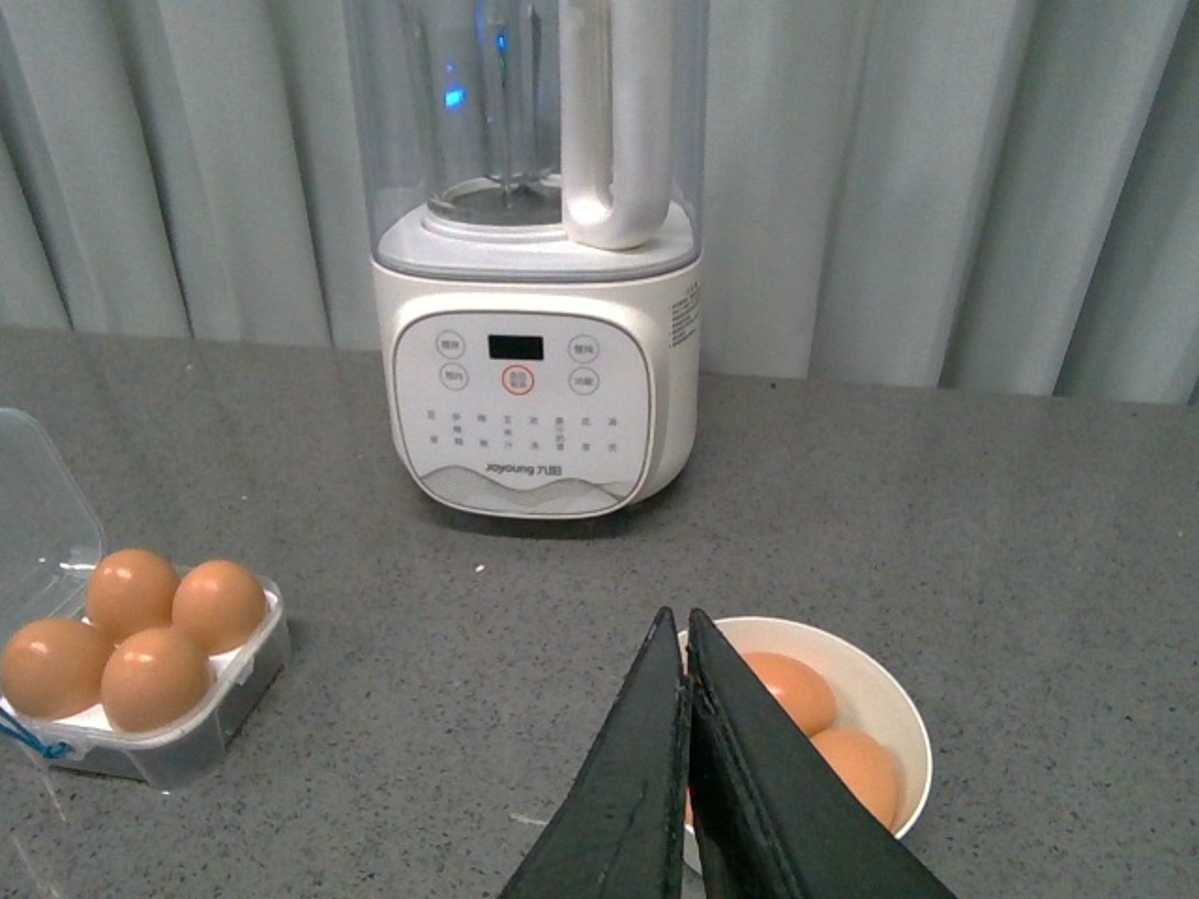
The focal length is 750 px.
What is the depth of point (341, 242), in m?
0.696
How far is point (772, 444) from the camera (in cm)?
59.0
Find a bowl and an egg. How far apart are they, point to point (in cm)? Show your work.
Bowl: pixel (875, 707), depth ≈ 32.2 cm
Egg: pixel (51, 663), depth ≈ 32.3 cm
Difference across the image ≈ 36.0 cm
Depth difference = 32.3 - 32.2 = 0.1 cm
Total distance = √(difference across the image² + depth difference²) = √(36.0² + 0.1²) = 36.0 cm
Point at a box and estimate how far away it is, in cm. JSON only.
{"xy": [51, 534], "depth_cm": 38.0}
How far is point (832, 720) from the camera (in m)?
0.326
